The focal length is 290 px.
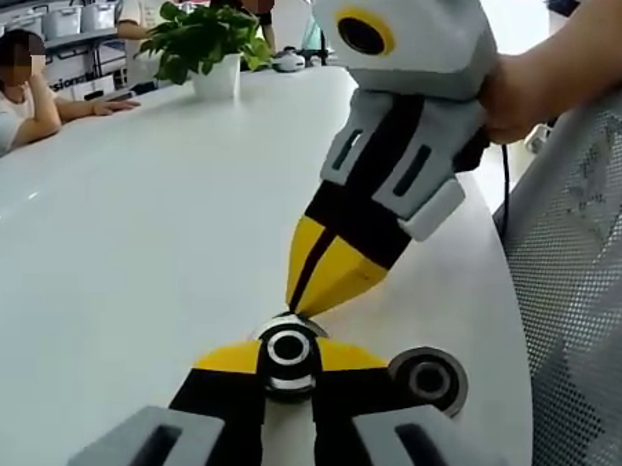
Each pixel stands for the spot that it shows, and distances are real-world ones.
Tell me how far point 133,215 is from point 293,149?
8.73 inches

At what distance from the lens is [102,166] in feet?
1.16

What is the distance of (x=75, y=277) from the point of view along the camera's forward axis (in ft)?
0.57

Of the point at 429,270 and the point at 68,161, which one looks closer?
the point at 429,270

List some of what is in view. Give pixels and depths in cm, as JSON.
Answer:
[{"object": "metal wheel", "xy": [288, 348], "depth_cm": 12.1}]

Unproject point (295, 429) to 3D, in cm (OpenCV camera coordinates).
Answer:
(-0.6, 8.8, 10.9)

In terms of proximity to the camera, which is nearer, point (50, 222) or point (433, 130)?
point (433, 130)

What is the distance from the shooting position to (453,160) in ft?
0.35

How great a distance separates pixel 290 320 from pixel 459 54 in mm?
140

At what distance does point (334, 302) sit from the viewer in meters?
0.14

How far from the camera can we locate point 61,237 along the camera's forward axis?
0.692 feet

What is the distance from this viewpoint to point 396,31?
0.09m

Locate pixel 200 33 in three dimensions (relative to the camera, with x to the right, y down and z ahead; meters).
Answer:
(-0.276, -0.496, 0.570)

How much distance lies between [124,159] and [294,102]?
0.41m

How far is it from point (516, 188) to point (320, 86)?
801 millimetres

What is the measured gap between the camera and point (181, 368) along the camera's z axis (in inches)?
5.13

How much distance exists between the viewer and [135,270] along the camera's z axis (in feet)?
0.61

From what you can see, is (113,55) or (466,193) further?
(113,55)
